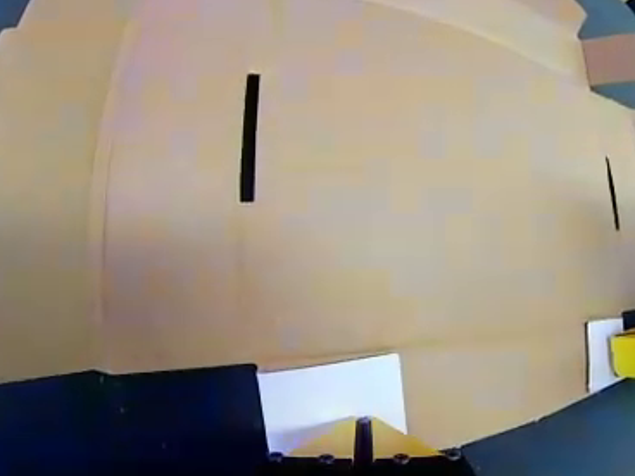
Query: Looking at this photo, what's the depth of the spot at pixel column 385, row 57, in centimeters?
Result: The camera is 13.9 centimeters from the spot at pixel column 385, row 57.
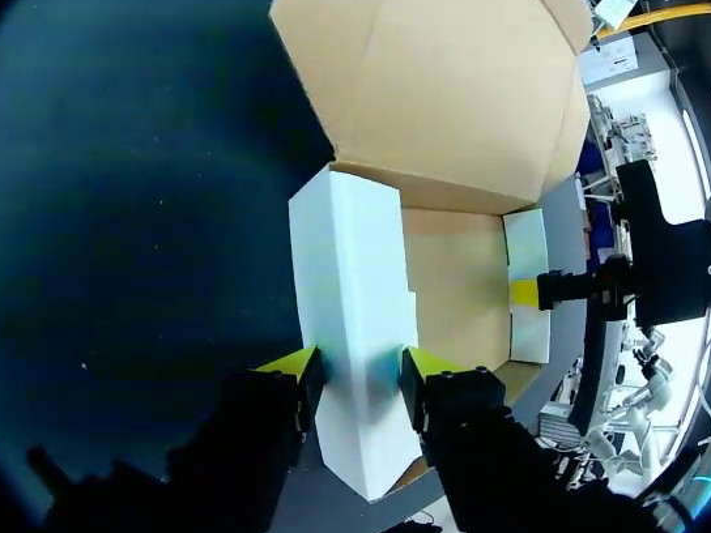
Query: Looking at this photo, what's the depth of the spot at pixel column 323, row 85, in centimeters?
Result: The camera is 7.5 centimeters from the spot at pixel column 323, row 85.
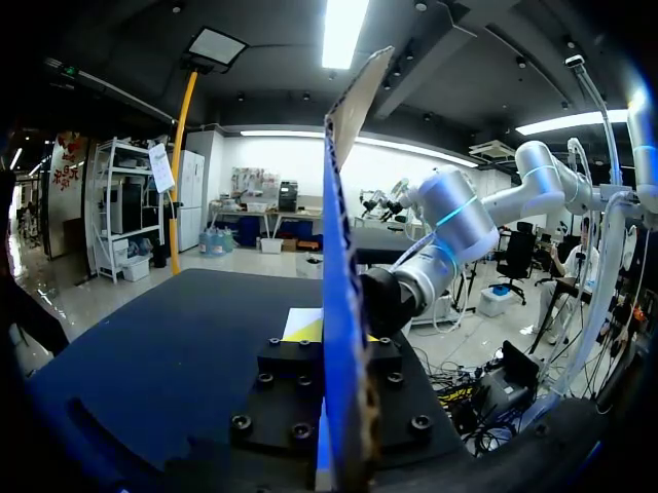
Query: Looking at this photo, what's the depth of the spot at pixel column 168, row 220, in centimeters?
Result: The camera is 312.6 centimeters from the spot at pixel column 168, row 220.
